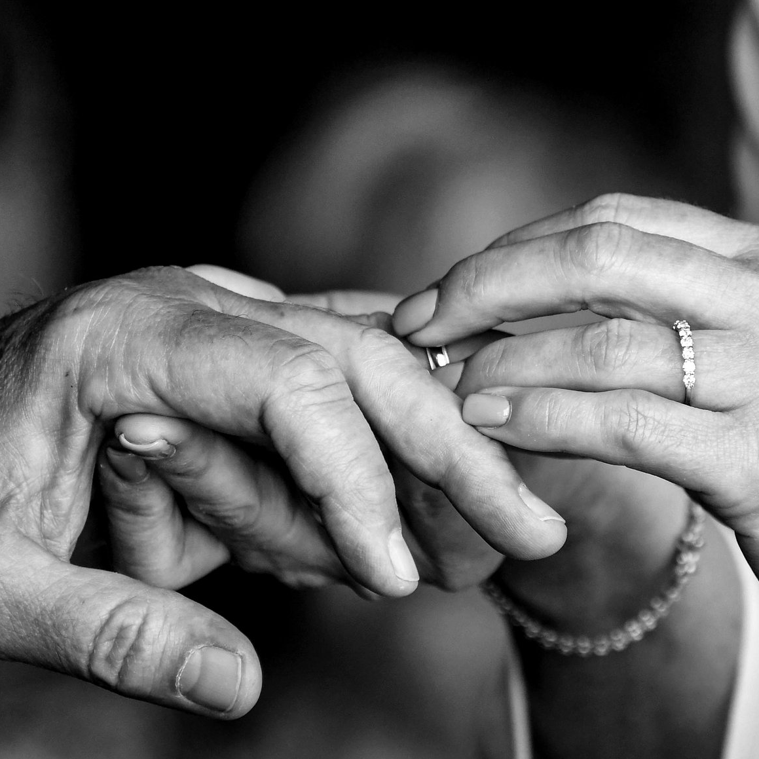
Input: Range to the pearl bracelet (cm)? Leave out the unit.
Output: 49.9
